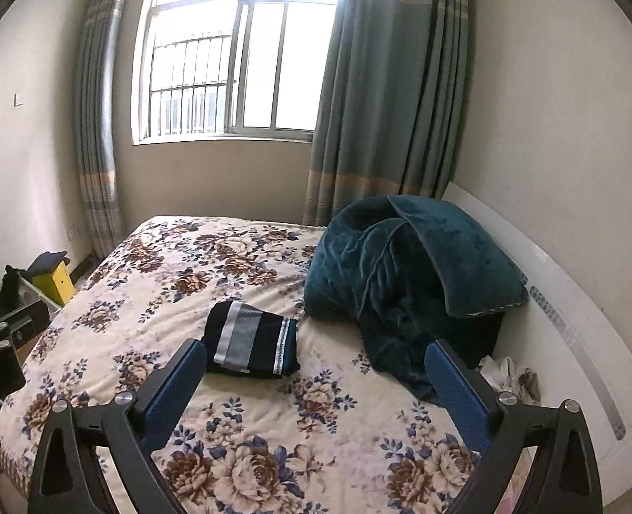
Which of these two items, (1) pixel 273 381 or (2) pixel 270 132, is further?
(2) pixel 270 132

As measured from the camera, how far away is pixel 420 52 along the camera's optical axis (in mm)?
987

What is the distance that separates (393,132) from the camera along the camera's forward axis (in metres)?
1.289

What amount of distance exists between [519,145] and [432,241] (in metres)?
0.600

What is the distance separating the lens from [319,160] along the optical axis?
1376mm

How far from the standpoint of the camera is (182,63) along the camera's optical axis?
4.023 feet

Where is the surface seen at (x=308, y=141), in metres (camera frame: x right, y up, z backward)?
(-0.045, 0.687, -1.474)

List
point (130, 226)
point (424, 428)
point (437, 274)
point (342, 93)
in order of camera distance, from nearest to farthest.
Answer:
point (424, 428) → point (437, 274) → point (342, 93) → point (130, 226)

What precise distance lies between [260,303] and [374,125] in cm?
103.8

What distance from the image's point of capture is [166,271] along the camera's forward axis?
96.6 cm

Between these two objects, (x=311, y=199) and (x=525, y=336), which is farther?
(x=311, y=199)

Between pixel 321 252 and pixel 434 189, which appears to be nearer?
pixel 321 252

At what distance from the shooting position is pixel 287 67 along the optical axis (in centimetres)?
123.7

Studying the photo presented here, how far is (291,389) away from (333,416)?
0.418ft

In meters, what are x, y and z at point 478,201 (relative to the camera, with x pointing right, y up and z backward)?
(0.762, 0.265, -1.061)

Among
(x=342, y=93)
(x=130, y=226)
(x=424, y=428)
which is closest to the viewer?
(x=424, y=428)

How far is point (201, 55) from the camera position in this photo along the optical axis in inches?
47.77

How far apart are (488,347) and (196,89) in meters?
2.056

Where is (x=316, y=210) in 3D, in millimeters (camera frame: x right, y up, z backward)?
(4, 268, -1537)

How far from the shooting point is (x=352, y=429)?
20.77 inches

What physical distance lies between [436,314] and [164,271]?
102.6 cm

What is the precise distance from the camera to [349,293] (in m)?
0.825

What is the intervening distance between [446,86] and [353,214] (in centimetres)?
92.5
